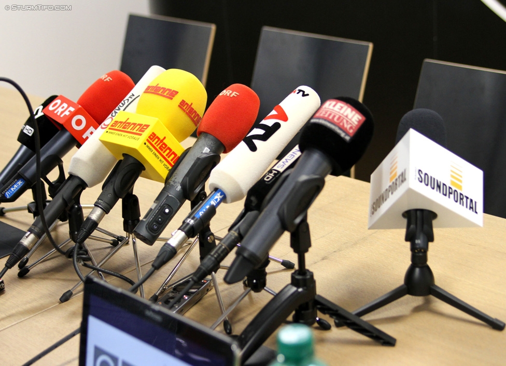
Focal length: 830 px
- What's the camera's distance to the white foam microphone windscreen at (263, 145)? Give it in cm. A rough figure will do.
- 102 cm
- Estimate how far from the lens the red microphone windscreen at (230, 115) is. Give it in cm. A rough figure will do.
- 109 cm
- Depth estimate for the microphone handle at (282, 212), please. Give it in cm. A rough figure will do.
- 90 cm
